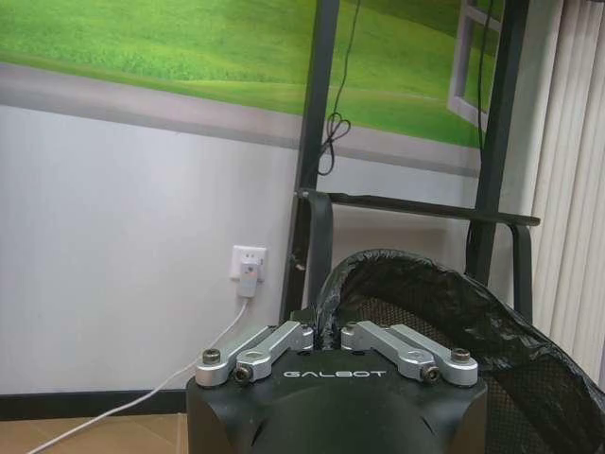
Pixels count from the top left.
depth of the bin at (444, 321)
Tell me briefly. -> About 30 centimeters.
depth of the wall socket at (248, 264)
Tell me briefly. -> About 92 centimeters.
depth of point (406, 159)
Tell me briefly. -> About 104 centimeters.
depth of point (61, 295)
Tell me briefly. -> About 84 centimeters.
depth of point (530, 111)
Tell me briefly. -> About 100 centimeters.
